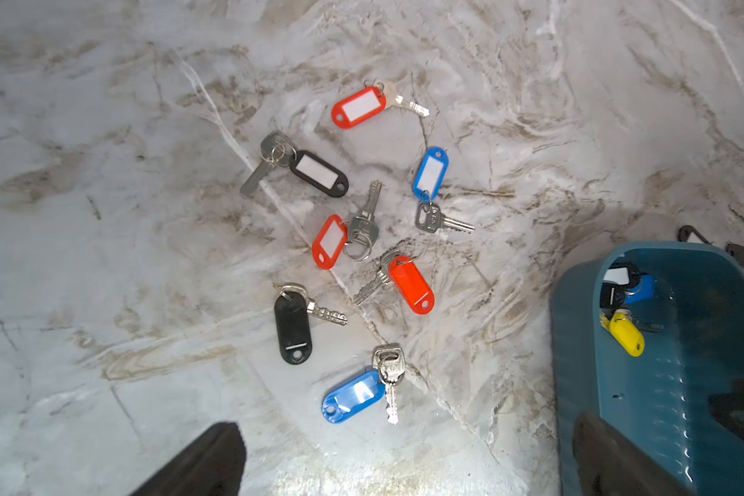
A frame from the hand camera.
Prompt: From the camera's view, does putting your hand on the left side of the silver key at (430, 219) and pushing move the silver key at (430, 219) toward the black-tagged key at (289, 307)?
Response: No

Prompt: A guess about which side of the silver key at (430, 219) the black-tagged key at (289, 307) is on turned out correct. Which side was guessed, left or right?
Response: Left

